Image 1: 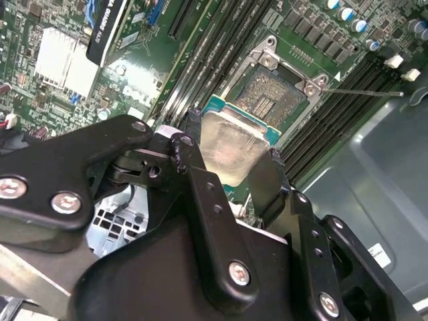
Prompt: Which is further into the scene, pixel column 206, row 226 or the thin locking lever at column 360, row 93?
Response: The thin locking lever at column 360, row 93

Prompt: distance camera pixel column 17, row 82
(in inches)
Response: About 8.9 inches

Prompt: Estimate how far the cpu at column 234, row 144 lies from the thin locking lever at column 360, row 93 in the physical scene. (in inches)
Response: About 5.7 inches

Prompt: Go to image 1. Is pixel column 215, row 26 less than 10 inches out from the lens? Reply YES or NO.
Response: YES

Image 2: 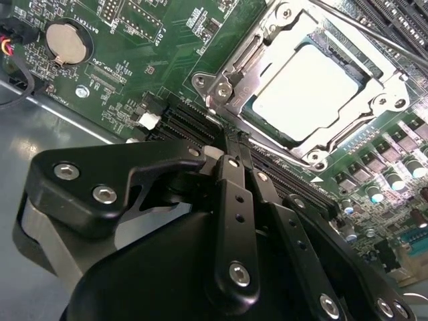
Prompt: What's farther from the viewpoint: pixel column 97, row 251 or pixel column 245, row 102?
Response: Pixel column 245, row 102

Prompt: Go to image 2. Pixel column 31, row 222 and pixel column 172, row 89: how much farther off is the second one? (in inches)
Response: About 3.0 inches

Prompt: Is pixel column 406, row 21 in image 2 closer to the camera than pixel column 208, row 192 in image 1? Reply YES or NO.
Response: NO

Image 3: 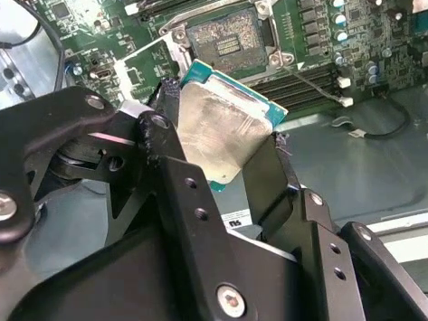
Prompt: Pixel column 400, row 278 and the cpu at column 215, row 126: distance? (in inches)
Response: About 3.2 inches

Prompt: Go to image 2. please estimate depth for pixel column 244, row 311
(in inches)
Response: About 2.4 inches

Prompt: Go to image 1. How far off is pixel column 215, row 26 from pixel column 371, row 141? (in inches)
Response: About 6.6 inches

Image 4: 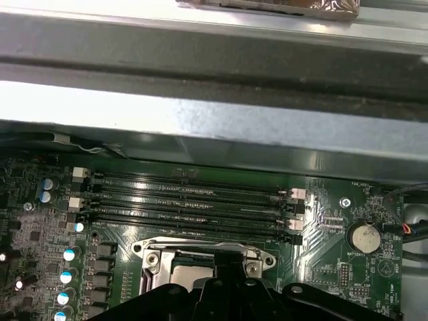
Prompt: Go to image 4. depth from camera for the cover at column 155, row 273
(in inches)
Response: About 7.2 inches

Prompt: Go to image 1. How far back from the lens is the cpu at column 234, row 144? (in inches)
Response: About 5.8 inches

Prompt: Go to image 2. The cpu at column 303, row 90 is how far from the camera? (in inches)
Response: About 5.3 inches

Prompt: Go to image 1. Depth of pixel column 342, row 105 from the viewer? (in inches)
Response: About 9.1 inches

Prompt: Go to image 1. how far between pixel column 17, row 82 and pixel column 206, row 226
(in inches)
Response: About 9.6 inches

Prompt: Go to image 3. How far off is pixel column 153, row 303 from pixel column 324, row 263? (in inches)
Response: About 1.7 inches

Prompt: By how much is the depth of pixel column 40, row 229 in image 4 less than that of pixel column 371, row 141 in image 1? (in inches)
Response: 1.8 inches

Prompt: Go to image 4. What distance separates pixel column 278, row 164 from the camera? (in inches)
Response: About 6.7 inches

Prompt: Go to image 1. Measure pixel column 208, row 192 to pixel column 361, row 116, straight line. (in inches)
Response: About 8.3 inches

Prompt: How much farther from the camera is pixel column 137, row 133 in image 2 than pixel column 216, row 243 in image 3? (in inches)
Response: 2.9 inches

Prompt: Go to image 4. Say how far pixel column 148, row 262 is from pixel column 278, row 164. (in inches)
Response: About 4.3 inches

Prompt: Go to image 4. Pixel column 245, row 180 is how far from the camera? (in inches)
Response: About 7.6 inches

